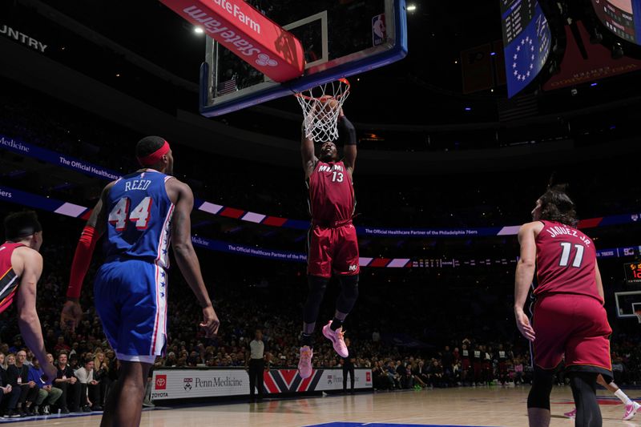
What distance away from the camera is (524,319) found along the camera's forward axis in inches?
145

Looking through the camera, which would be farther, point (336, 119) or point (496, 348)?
point (496, 348)

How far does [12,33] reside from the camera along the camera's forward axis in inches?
706

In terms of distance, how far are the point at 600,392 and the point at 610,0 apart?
34.7 feet

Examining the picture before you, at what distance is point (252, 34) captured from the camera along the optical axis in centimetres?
646

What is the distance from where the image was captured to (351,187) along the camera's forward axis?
6.48 metres

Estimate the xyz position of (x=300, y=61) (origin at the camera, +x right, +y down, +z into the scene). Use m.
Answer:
(-0.24, -1.77, 6.86)

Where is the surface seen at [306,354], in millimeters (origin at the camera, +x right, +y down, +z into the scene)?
(-162, 1626, 6824)

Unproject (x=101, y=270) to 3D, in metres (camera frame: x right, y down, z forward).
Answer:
(-1.19, 0.31, 3.22)

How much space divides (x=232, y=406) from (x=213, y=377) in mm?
1596

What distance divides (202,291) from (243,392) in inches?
432

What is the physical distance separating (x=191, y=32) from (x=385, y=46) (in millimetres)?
16227

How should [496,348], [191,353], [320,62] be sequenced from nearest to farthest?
[320,62], [191,353], [496,348]

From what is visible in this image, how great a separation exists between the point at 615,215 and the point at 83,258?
28849 mm

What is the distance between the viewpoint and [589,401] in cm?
338

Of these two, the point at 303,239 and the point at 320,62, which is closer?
the point at 320,62

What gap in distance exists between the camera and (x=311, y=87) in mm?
6949

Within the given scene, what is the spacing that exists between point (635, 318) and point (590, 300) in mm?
29570

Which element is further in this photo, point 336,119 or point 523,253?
point 336,119

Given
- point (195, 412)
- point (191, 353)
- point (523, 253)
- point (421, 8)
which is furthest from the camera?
point (421, 8)

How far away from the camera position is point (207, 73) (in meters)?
7.48

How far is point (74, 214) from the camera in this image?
19766 mm

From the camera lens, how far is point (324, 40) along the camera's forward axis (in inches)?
269
